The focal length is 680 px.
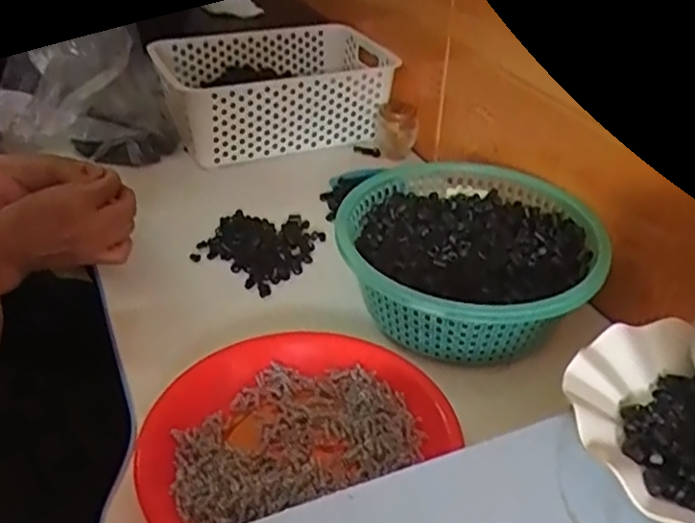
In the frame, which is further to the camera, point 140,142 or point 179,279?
point 140,142

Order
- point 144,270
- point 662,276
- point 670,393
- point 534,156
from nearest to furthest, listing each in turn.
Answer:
1. point 670,393
2. point 662,276
3. point 144,270
4. point 534,156

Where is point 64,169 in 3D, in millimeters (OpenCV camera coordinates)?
(-274, -89, 663)

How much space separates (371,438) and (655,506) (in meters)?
0.202

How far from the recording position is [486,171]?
0.700m

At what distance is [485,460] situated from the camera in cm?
42.4

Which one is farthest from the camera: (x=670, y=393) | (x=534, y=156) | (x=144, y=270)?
(x=534, y=156)

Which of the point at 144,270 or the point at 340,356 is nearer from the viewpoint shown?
the point at 340,356

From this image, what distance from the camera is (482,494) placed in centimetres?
40.1

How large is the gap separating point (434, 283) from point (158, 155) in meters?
0.431

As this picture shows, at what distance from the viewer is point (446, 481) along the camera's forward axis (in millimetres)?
408

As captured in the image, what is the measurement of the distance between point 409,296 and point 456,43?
401mm

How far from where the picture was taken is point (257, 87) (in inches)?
30.77

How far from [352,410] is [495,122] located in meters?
0.390

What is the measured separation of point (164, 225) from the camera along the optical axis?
2.184ft

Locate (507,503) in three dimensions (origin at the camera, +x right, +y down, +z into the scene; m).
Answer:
(0.093, 0.141, 0.399)

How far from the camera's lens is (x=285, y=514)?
15.34 inches

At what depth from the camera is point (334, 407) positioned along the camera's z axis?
541mm

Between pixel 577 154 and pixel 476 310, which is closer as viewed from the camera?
pixel 476 310

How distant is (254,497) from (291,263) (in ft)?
0.900

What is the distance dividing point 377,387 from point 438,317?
0.075m

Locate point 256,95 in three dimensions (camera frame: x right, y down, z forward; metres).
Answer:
(-0.105, -0.191, 0.787)

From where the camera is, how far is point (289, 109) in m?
0.828
